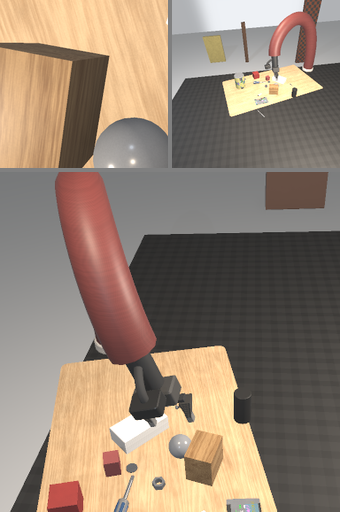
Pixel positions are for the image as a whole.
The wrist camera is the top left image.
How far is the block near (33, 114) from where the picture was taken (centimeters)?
12.0 centimetres

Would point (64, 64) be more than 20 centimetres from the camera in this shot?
No

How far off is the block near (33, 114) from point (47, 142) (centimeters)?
1.3 centimetres

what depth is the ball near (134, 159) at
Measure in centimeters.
12.5 centimetres

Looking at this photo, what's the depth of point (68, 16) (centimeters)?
17.0 centimetres

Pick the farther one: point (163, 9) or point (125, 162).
Point (163, 9)

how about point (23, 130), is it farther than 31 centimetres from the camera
No

